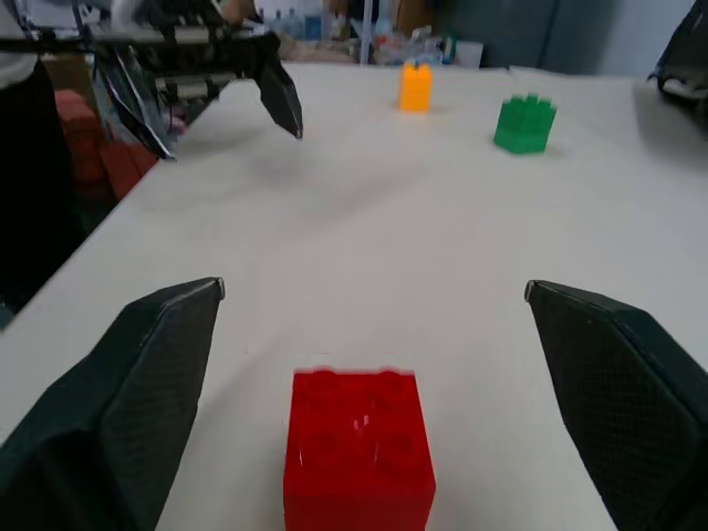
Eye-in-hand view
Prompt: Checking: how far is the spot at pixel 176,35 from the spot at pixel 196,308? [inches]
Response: The distance is about 8.9 inches.

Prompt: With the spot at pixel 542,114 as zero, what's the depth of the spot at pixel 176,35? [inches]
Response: Roughly -4.2 inches.

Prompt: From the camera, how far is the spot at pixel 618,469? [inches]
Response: The depth is 2.7 inches.

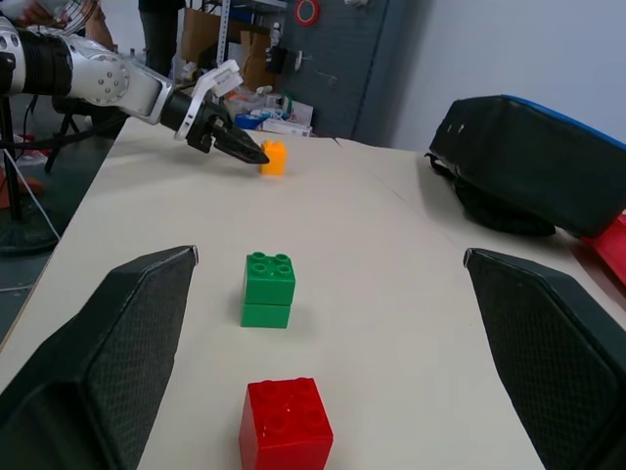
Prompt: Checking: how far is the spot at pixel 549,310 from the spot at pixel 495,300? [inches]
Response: The distance is about 0.7 inches.

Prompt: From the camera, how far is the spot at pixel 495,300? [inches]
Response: The depth is 3.4 inches.

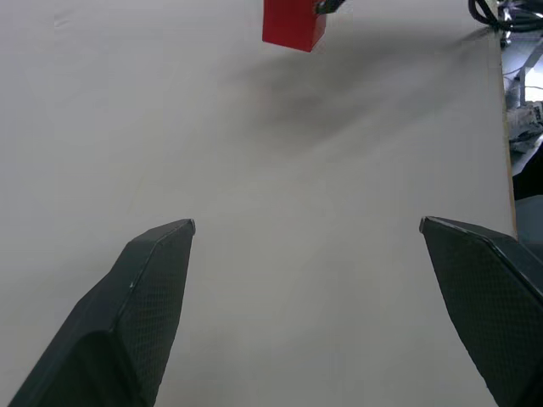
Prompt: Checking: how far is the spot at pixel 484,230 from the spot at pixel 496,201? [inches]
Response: The distance is about 4.8 inches.

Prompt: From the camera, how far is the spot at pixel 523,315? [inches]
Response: The depth is 2.4 inches.

